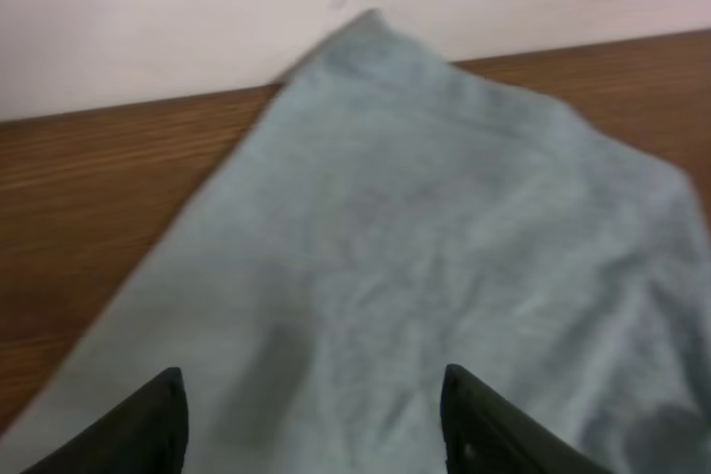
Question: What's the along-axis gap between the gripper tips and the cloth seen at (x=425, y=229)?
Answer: 70 millimeters.

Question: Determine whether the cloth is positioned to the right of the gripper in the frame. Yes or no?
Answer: Yes.

